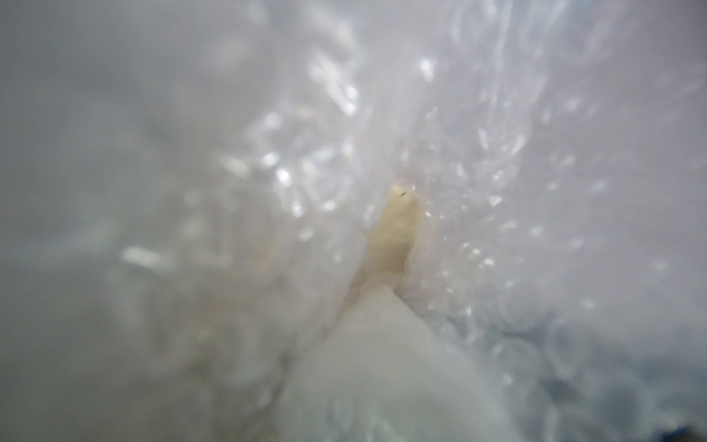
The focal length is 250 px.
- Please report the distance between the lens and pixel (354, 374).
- 0.073 m.
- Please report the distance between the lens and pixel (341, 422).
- 0.060 m.
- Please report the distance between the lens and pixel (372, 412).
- 0.065 m.
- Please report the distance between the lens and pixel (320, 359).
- 0.075 m.
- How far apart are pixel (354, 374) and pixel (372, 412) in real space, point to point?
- 0.010 m.
